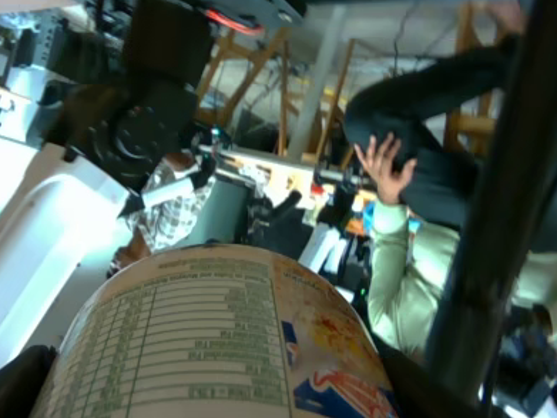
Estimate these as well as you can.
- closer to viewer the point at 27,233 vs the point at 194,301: The point at 194,301
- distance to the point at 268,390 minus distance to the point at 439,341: -0.147 metres
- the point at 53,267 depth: 0.306 metres
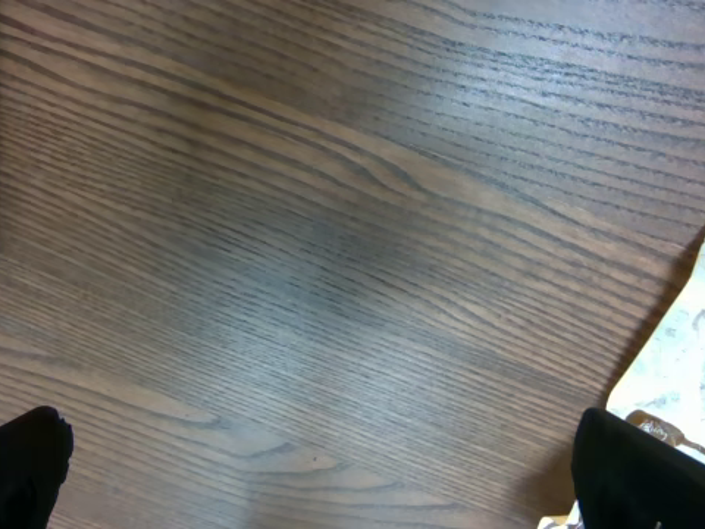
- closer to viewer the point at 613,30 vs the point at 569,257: The point at 613,30
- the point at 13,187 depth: 0.201 metres
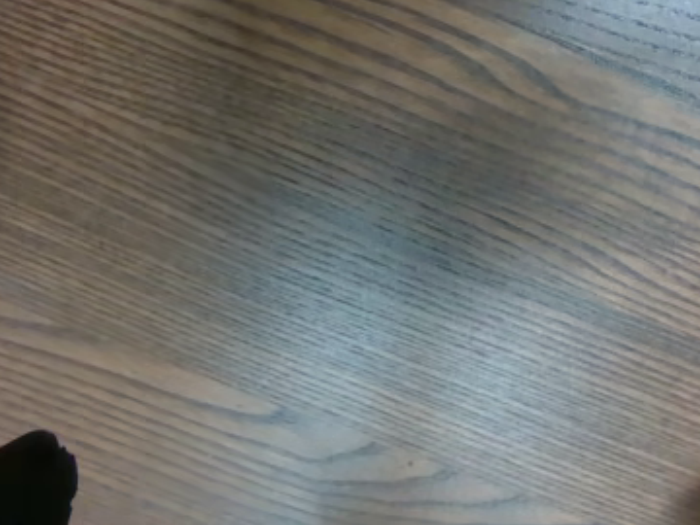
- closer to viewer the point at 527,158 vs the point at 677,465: The point at 527,158
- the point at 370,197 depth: 0.205 metres
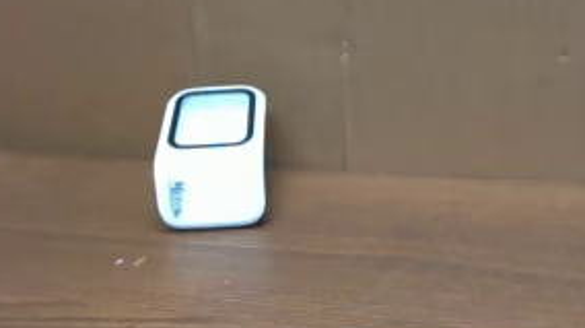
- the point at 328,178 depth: 0.646 metres
